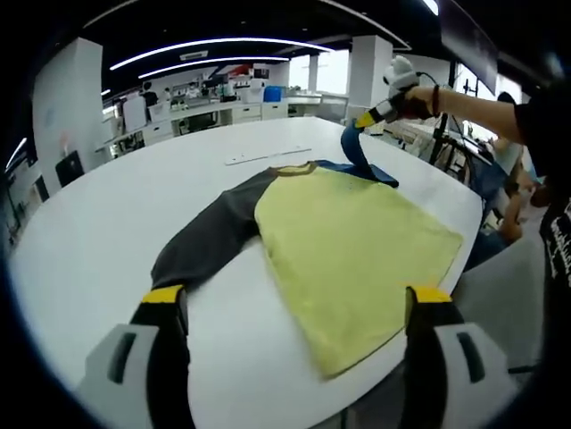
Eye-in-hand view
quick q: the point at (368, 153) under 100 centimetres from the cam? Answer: yes
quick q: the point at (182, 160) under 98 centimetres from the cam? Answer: yes
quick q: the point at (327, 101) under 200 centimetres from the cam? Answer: no
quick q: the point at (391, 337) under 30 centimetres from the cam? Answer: yes
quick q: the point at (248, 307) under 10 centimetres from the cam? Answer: no
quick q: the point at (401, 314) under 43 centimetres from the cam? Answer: yes
